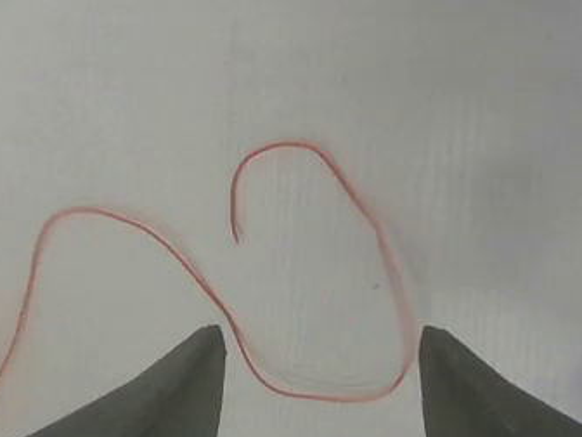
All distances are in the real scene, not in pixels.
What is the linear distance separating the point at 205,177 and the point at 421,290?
13.5 centimetres

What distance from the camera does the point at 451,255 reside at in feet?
1.099

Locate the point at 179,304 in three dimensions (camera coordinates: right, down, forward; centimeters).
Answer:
(-6.5, 5.0, 39.9)

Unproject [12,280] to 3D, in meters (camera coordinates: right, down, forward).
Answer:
(-0.181, 0.040, 0.448)

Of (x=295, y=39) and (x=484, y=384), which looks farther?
(x=295, y=39)

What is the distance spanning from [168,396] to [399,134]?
259mm

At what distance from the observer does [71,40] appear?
0.408 meters

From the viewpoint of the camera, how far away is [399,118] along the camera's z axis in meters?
0.338

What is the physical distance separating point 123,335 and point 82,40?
176 millimetres

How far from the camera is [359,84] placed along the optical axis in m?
0.344

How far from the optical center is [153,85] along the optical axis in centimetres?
39.0

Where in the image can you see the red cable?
(317, 396)

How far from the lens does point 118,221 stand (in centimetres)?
40.9

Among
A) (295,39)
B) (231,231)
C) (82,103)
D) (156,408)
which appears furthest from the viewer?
(82,103)

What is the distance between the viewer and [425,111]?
0.333m

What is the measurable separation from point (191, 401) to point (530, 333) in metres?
0.251

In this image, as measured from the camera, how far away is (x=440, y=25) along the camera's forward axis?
0.326 metres

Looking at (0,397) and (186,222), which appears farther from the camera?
(0,397)
